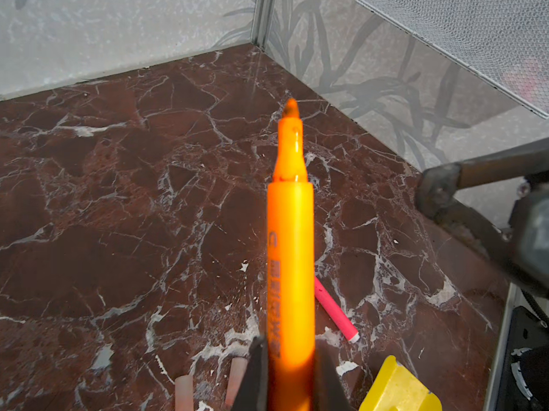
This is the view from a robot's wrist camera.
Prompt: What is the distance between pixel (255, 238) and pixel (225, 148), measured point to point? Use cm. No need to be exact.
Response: about 16 cm

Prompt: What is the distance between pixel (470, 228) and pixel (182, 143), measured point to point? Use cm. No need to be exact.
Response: about 42 cm

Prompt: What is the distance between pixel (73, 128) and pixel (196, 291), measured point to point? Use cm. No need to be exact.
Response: about 29 cm

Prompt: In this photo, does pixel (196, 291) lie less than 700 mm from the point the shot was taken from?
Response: yes

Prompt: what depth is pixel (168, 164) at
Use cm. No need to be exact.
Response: about 42 cm

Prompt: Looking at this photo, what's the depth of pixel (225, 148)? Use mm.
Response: about 470 mm

